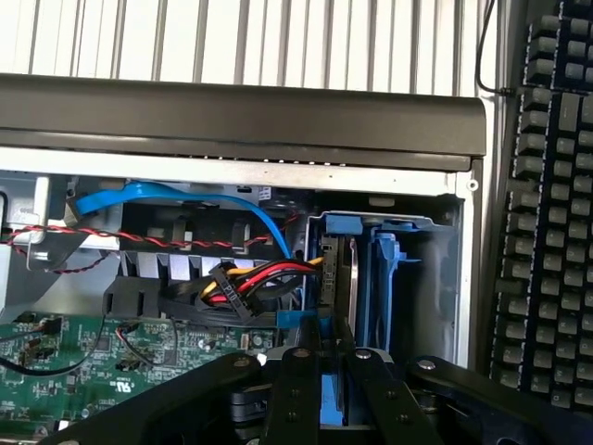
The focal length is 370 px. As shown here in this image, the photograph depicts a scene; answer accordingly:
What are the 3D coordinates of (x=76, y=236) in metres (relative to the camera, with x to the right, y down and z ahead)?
(-0.121, 0.006, 0.199)

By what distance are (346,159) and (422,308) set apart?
0.354 ft

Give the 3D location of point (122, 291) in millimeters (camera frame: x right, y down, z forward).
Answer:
(-112, 42, 234)

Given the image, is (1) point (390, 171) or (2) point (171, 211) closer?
(1) point (390, 171)

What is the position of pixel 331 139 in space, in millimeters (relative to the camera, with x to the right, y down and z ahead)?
(15, -38, 159)

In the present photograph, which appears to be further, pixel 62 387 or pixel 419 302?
pixel 62 387

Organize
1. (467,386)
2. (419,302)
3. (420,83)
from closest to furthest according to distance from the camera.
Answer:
(467,386) → (419,302) → (420,83)

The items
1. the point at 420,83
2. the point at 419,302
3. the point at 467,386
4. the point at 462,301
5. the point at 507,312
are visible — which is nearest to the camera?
the point at 467,386

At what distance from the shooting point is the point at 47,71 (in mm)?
347

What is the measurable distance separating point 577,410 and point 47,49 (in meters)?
0.565

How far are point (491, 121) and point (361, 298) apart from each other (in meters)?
0.231

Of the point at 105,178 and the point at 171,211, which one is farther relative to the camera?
the point at 171,211

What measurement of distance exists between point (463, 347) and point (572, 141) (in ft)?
0.783

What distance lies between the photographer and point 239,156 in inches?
6.32

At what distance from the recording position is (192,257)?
0.226 m

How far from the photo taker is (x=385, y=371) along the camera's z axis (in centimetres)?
9.8

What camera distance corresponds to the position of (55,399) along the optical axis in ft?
1.008

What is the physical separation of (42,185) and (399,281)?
195 millimetres

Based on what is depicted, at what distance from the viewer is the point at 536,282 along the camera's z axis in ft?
0.958

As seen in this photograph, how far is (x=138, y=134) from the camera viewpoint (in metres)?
0.161

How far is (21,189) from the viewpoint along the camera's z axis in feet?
0.769

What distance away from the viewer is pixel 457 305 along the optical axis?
163 millimetres

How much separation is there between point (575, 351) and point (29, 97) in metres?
0.400
